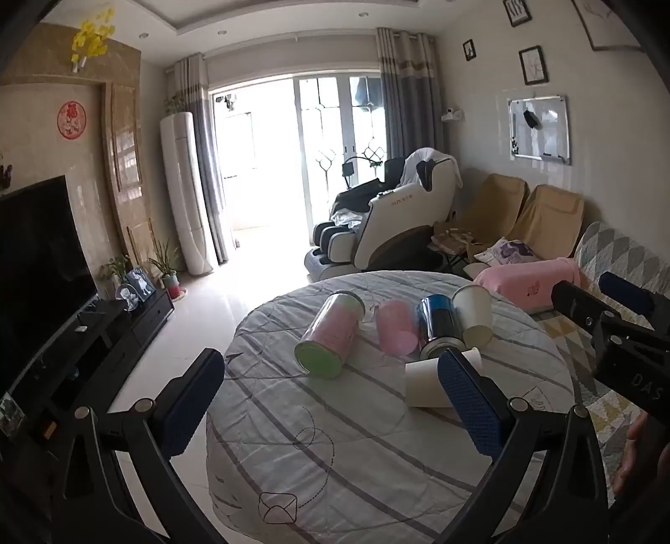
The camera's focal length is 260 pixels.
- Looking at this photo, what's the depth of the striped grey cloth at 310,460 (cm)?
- 21.9 centimetres
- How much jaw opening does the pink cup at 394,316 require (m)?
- 0.059 metres
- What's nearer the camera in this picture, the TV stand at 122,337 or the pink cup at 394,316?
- the pink cup
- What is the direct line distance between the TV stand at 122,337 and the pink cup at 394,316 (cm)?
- 162.6 centimetres
